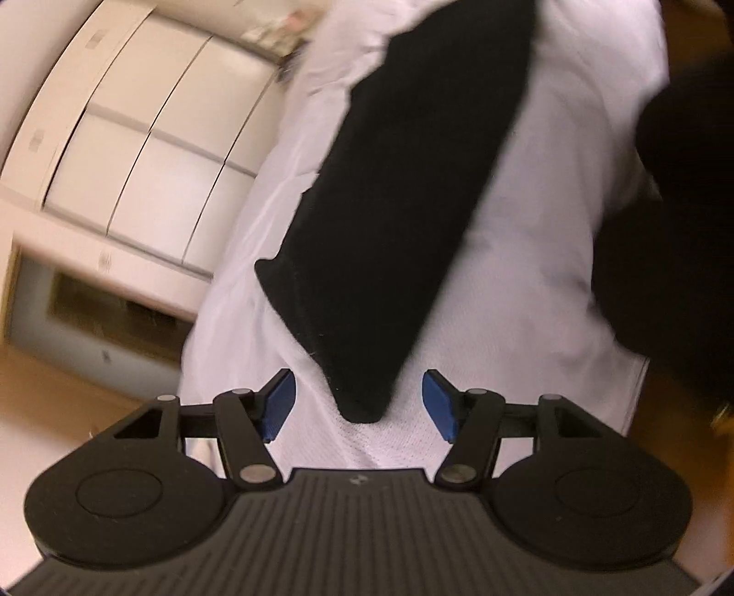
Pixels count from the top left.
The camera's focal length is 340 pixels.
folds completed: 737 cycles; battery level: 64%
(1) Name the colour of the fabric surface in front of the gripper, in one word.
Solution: White
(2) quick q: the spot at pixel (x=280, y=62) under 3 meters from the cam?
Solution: yes
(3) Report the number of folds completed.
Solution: 737 cycles
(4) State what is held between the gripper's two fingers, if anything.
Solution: Nothing, the gripper is empty
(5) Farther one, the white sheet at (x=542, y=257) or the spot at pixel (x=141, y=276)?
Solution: The spot at pixel (x=141, y=276) is further.
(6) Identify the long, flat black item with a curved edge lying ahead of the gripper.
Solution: It looks like a piece of black cloth, possibly a folded garment.
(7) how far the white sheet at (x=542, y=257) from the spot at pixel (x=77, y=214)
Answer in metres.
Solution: I'd say 2.71 meters.
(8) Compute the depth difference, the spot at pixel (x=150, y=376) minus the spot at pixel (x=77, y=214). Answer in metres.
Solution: by 1.31 meters
